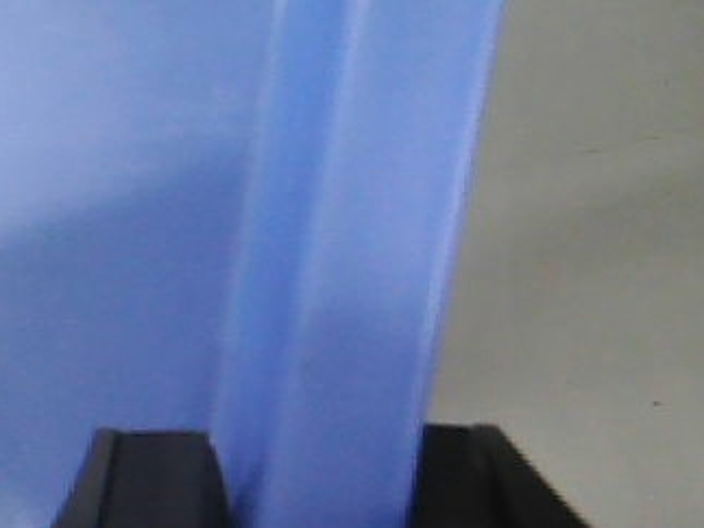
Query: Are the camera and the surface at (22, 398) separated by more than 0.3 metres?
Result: No
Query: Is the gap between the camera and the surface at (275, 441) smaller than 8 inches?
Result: Yes
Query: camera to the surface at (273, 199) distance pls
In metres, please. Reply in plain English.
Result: The range from the camera to the surface at (273, 199) is 0.158 metres.
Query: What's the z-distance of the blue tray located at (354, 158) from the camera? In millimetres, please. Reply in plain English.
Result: Relative to the camera, the blue tray located at (354, 158) sits at a depth of 105 millimetres.
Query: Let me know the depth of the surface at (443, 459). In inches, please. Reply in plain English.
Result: From the lens, the surface at (443, 459) is about 4.1 inches away.
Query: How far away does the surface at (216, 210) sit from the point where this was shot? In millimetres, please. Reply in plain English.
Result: Relative to the camera, the surface at (216, 210) sits at a depth of 162 millimetres.
